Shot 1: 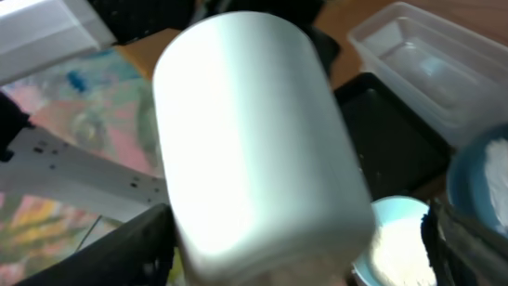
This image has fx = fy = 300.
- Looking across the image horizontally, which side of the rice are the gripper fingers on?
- Left.
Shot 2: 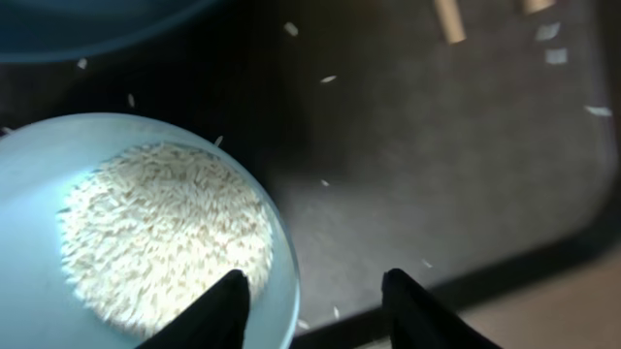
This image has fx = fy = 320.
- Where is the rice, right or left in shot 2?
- Left.
